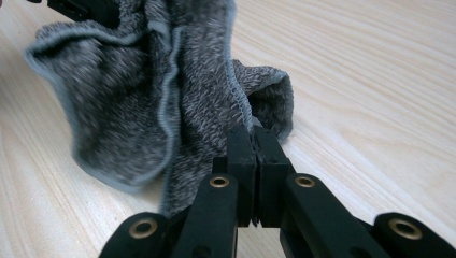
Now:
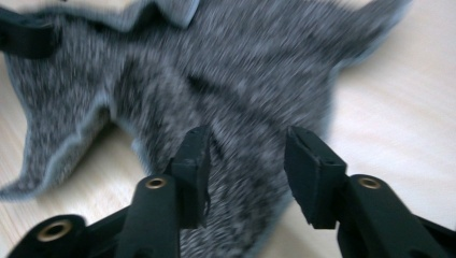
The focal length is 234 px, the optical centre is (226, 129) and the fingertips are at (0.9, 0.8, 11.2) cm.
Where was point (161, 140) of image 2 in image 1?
[185, 104]
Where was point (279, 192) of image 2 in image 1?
[279, 143]
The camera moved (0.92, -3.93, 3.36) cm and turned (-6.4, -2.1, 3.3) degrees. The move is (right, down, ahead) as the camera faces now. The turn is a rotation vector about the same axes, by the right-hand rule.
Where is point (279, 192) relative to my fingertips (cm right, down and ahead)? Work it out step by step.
In image 1: (279, 143)
Lens distortion: small
Corrected for the turn = (279, 143) rotated by (6.4, 2.1, -3.3) degrees = (288, 113)
Shift in y = 113 − 192 = -79 px
Pixels from centre = 113 − 129 = -16 px
Depth = (focal length × move down − pixels from centre × move ahead) / shift = (234 × (-3.93) − (-16) × 3.36) / (-79) = (-919.62 − (-53.76)) / (-79) = -865.86 / (-79) = 11.0 cm
Right of the camera = (x − centre x) × depth / focal length = (279 − 226) × 11.0 / 234 = 2.5 cm
Down from the camera = (y − centre y) × depth / focal length = (192 − 129) × 11.0 / 234 = 3.0 cm
From the fingertips = (right, down, depth) − fingertips = (2.5, 3.0, 11.0) − (0.9, 0.8, 11.2) = (1.6, 2.2, -0.2) cm
Between the fingers? no
